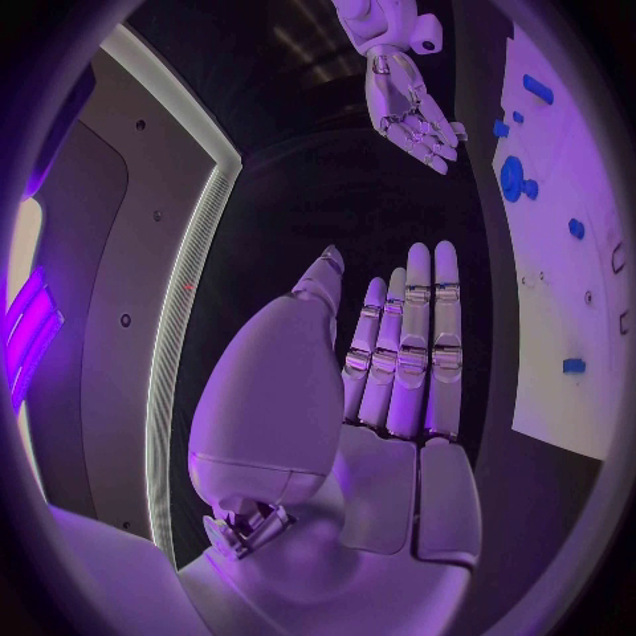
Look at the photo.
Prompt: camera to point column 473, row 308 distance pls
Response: Depth: 45.0 cm.

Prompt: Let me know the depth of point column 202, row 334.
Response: Approximately 110.3 cm.

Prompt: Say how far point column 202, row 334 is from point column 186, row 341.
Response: Best guess: 28.6 cm.

